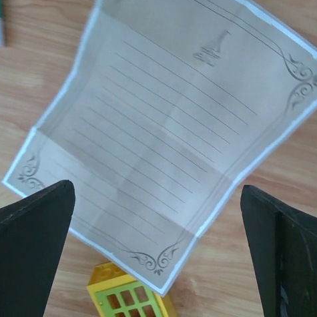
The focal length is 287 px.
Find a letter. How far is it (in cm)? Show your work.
Location: (174, 124)
Opposite edges: (76, 55), (245, 177)
Size in the image = √((245 − 76)² + (177 − 55)²) = 208 px
True size ≈ 18.6 cm
Distance = focal length × true size / size in the image = 287 × 18.6 / 208 = 25.7 cm
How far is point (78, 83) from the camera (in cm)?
25.7
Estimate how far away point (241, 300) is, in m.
0.310
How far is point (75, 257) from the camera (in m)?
0.302
